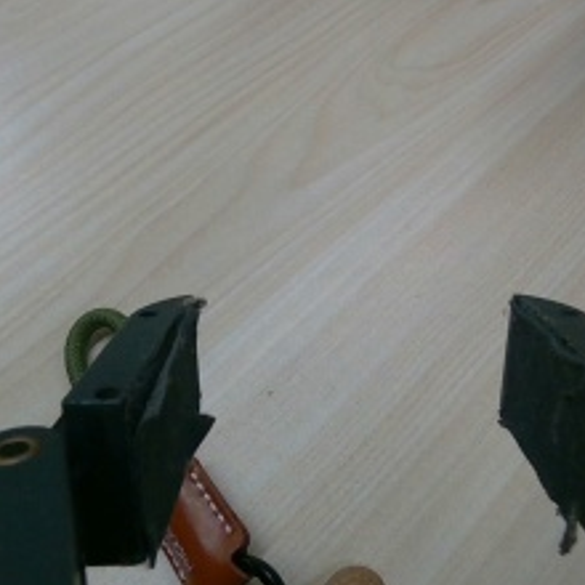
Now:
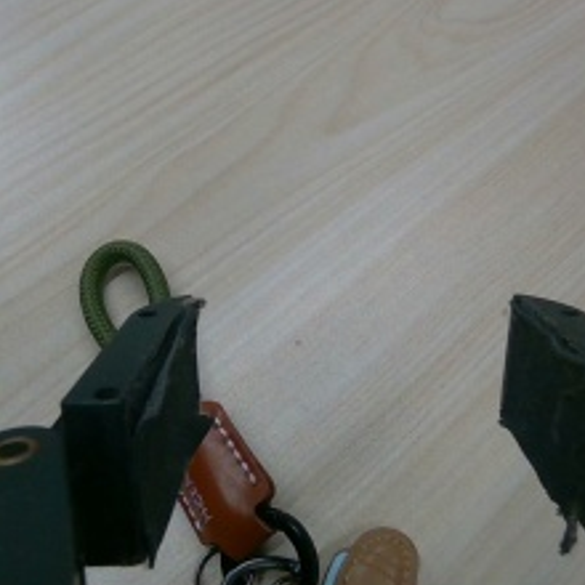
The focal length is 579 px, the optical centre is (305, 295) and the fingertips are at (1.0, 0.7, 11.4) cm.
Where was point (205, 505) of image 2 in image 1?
[186, 556]
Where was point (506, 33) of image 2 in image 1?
[457, 77]
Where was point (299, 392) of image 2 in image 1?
[272, 440]
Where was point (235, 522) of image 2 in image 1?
[214, 570]
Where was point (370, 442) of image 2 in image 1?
[341, 485]
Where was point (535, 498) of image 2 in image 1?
[499, 527]
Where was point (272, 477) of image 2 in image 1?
[247, 526]
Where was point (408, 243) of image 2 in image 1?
[369, 290]
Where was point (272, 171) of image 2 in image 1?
[240, 229]
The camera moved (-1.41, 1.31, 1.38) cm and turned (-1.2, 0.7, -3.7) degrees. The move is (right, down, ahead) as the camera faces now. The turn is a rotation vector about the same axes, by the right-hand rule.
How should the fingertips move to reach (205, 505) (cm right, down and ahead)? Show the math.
In image 1: (186, 556)
Lens distortion: small
With the camera's turn undone = (186, 556) rotated by (1.2, -0.7, 3.7) degrees = (164, 534)
Shift in x = 164 - 205 = -41 px
Pixels from centre = 164 - 305 = -141 px
Depth = (focal length * move right - pixels from centre * move ahead) / shift = (579 * (-1.41) - (-141) * 1.38) / (-41) = (-816.39 - (-194.58)) / (-41) = -621.81 / (-41) = 15.2 cm
Right of the camera = (x - centre x) * depth / focal length = (205 - 305) * 15.2 / 579 = -2.6 cm
Down from the camera = (y - centre y) * depth / focal length = (505 - 295) * 15.2 / 579 = 5.5 cm
From the fingertips = (right, down, depth) - fingertips = (-2.6, 5.5, 15.2) - (1.0, 0.7, 11.4) = (-3.6, 4.8, 3.8) cm
Would the fingertips close on that exact spot? no
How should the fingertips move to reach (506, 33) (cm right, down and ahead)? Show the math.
In image 1: (457, 77)
Lens distortion: small
With the camera's turn undone = (457, 77) rotated by (1.2, -0.7, 3.7) degrees = (465, 74)
Shift in x = 465 - 506 = -41 px
Pixels from centre = 465 - 305 = 160 px
Depth = (focal length * move right - pixels from centre * move ahead) / shift = (579 * (-1.41) - 160 * 1.38) / (-41) = (-816.39 - 220.8) / (-41) = -1037.19 / (-41) = 25.3 cm
Right of the camera = (x - centre x) * depth / focal length = (506 - 305) * 25.3 / 579 = 8.8 cm
Down from the camera = (y - centre y) * depth / focal length = (33 - 295) * 25.3 / 579 = -11.4 cm
From the fingertips = (right, down, depth) - fingertips = (8.8, -11.4, 25.3) - (1.0, 0.7, 11.4) = (7.8, -12.1, 13.9) cm
Would the fingertips close on that exact spot? no
